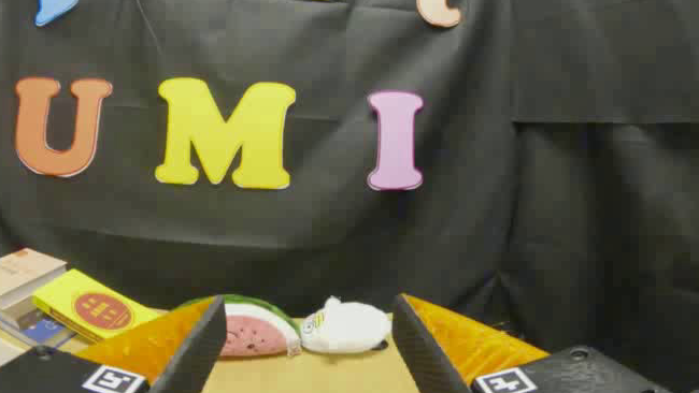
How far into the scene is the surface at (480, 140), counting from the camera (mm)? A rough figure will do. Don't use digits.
One thousand thirty-seven millimetres
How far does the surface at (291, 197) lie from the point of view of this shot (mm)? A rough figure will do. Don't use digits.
Nine hundred five millimetres
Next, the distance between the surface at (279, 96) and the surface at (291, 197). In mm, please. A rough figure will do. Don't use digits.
Three hundred ten millimetres
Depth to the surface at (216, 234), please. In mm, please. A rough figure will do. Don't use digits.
Eight hundred fifty-six millimetres
